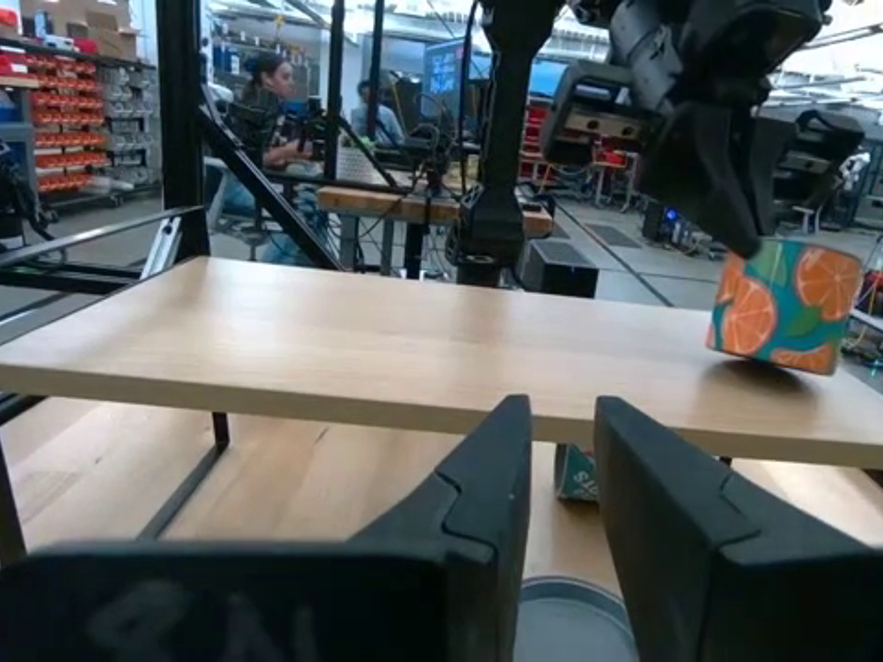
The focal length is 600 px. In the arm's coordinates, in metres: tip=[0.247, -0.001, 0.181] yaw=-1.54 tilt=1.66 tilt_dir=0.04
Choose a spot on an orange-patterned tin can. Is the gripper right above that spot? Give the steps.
Orange-patterned tin can: at (784, 306)
Spot straight below the gripper: below the picture
Gap right in the picture ~ 0.125 m
Gap up in the picture ~ 0.177 m
Picture right, in the arm's axes = (cos(yaw), sin(yaw)) = (cos(-1.54), sin(-1.54)) = (0.031, -1.000)
Picture up, in the arm's axes = (-sin(yaw), cos(yaw)) = (1.000, 0.031)
Move = gap right * picture right + gap up * picture up = 0.125 * (0.031, -1.000) + 0.177 * (1.000, 0.031) = (0.181, -0.120) m
New position = tip + move = (0.247, -0.001) + (0.181, -0.120) = (0.428, -0.121) m
Distance to move = sqrt(0.181**2 + (-0.120)**2) = 0.217 m
Lined up (within 0.02 m)? 0.217 >= 0.02, so no
